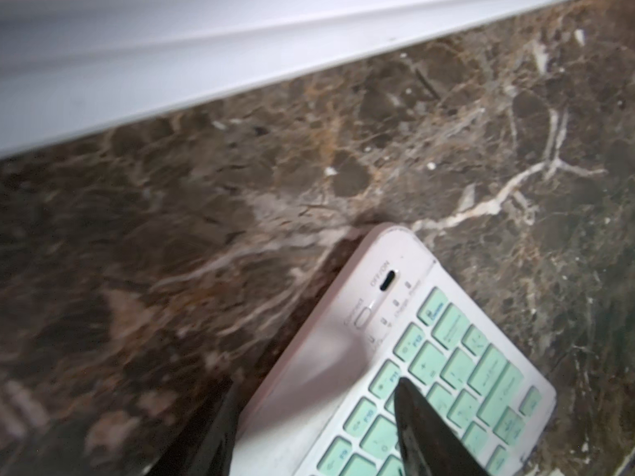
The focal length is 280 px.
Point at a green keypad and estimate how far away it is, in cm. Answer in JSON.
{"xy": [434, 304], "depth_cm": 12.1}
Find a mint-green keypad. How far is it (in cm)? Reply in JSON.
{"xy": [459, 368], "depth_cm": 12.9}
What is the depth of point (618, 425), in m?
0.189
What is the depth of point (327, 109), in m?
0.099
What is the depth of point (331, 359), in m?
0.106
